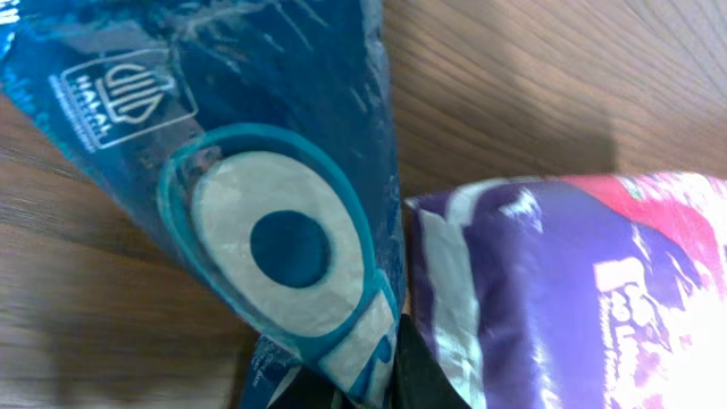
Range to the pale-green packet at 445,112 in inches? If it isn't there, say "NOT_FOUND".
NOT_FOUND

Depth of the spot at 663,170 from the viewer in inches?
8.6

